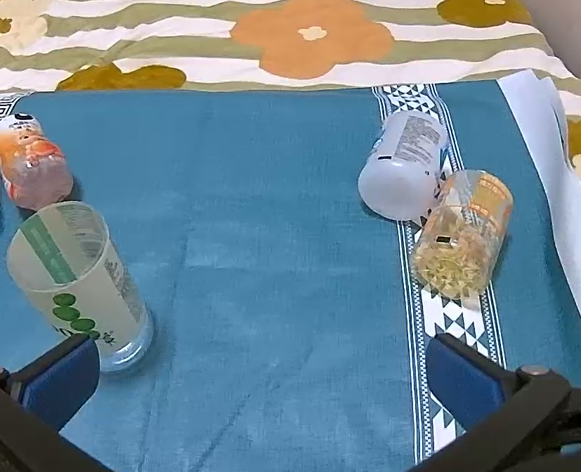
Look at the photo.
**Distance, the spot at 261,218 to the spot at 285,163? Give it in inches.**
Estimated: 2.6 in.

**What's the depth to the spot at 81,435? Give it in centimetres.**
It's about 30.7 cm away.

